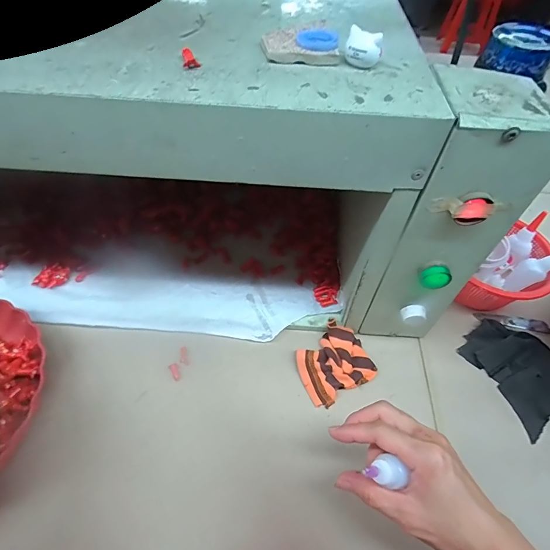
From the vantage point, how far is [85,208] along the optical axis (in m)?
0.513

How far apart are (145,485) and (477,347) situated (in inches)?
16.16

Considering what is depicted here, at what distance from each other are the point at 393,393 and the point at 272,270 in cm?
22.0

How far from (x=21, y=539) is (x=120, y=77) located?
39.2 cm

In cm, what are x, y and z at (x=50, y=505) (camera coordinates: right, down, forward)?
(-21.0, 21.6, 31.5)

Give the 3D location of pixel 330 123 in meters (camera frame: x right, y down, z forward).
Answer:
(0.036, -0.099, 0.220)

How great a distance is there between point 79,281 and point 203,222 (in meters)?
0.188

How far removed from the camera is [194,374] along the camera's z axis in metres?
0.406

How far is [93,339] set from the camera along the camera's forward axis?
41.2 centimetres

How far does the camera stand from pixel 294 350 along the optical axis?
1.375 ft

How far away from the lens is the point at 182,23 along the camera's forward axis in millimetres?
284

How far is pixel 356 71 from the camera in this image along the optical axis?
244 millimetres

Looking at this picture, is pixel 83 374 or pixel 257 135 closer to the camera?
pixel 257 135

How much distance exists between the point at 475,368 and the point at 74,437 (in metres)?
0.463

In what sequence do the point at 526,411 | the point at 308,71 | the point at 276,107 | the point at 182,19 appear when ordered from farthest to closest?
the point at 526,411
the point at 182,19
the point at 308,71
the point at 276,107

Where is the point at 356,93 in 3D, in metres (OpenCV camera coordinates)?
(0.055, -0.122, 0.226)

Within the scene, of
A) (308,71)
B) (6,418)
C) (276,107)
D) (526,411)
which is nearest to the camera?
(276,107)

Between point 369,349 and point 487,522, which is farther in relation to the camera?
point 369,349

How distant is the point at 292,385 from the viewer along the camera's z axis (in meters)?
0.398

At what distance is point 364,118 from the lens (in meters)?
0.218

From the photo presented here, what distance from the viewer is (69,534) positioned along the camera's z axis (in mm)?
304

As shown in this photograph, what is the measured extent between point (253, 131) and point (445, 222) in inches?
6.69

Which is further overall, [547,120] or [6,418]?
[6,418]
